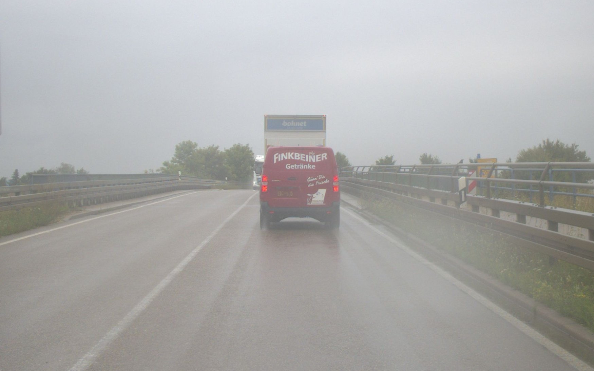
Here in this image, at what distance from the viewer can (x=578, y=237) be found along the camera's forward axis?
1454 centimetres

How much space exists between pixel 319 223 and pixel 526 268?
36.2 ft

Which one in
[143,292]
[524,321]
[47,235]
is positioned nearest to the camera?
[524,321]

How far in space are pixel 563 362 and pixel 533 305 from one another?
323cm

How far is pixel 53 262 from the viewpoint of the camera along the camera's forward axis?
56.8 feet

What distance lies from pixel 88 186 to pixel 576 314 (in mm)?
27788

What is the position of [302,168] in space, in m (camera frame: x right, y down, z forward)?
(0.12, -0.37, 25.58)

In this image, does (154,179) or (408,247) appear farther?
(154,179)

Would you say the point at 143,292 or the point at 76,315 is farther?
the point at 143,292

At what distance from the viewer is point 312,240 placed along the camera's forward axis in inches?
888

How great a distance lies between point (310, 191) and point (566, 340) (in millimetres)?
15246

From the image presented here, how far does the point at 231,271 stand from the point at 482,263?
11.4ft

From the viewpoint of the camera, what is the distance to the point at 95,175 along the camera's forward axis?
142 ft

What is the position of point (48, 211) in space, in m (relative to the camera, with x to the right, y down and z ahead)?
(-6.20, 0.63, 28.94)

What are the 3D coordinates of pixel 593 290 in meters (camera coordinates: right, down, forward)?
(2.75, 0.97, 10.80)

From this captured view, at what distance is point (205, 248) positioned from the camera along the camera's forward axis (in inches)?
795

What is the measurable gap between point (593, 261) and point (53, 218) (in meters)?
18.4

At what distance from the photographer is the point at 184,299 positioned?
1285 centimetres

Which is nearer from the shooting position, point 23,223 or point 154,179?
point 23,223

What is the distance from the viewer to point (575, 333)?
1019 cm

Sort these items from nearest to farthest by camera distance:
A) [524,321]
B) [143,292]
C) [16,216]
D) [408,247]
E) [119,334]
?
1. [119,334]
2. [524,321]
3. [143,292]
4. [408,247]
5. [16,216]

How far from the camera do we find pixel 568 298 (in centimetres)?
1100

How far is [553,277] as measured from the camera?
45.0ft
